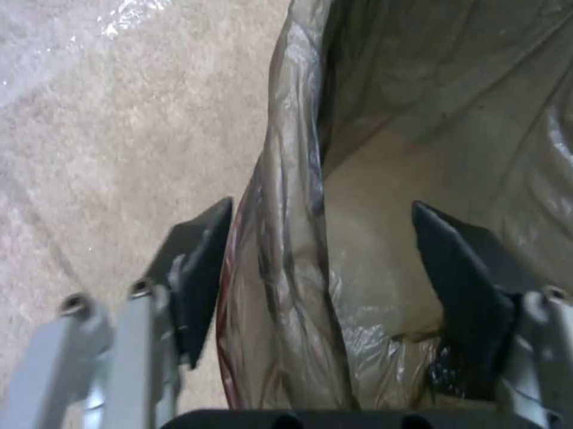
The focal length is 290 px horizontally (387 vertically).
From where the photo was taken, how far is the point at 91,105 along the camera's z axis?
0.296 meters

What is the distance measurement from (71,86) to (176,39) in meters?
0.116

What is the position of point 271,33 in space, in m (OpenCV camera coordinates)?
(-0.022, -0.188, 0.390)

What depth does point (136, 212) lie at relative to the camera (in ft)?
0.933

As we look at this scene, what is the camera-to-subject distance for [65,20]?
30.9 cm

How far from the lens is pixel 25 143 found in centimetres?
26.9

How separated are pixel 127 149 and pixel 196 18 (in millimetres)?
155

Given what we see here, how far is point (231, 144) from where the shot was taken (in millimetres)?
334

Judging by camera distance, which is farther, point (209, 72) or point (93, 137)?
point (209, 72)

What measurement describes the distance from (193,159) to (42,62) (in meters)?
0.162

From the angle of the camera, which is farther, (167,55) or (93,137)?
(167,55)

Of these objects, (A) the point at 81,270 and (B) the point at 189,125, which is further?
(B) the point at 189,125

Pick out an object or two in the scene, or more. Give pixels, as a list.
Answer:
- folded liner [287, 239]

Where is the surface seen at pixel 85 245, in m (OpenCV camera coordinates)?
(-0.183, 0.017, 0.264)

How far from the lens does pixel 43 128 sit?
10.91 inches

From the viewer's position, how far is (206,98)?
1.106 ft

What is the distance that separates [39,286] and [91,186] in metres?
0.077

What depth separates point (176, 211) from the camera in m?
0.296
